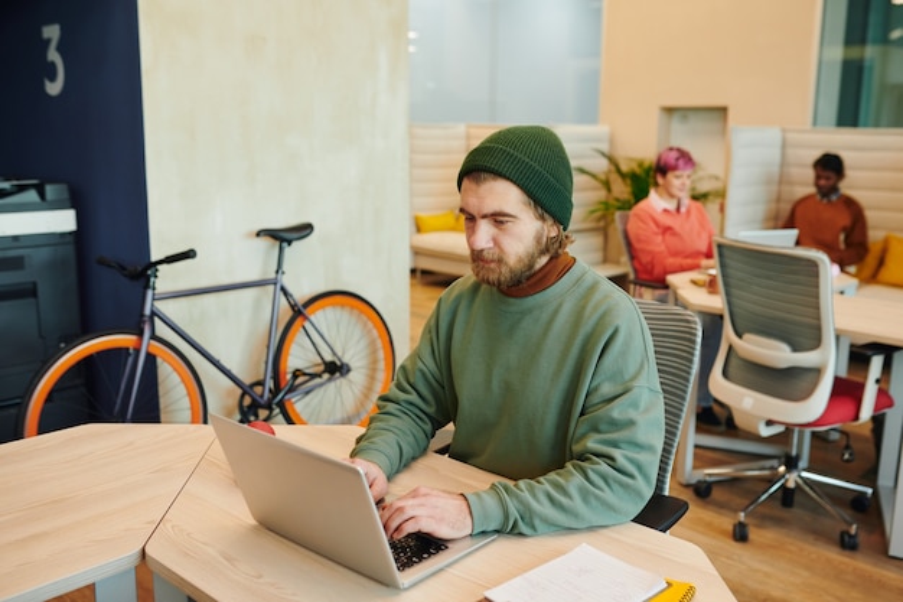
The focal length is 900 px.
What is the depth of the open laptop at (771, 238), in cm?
384.8
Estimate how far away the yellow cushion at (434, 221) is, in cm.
821.1
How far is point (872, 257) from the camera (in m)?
5.76
